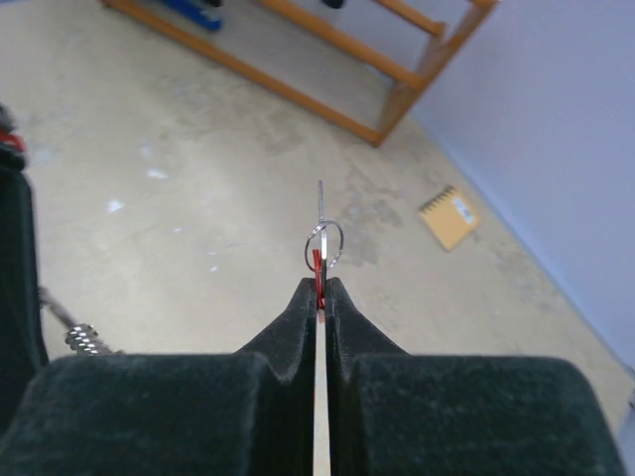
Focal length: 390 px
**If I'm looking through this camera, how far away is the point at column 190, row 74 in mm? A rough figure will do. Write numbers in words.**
six hundred nine millimetres

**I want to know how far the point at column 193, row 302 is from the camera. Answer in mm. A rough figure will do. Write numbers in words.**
four hundred ninety-nine millimetres

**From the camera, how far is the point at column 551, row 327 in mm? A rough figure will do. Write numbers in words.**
six hundred eighty-seven millimetres

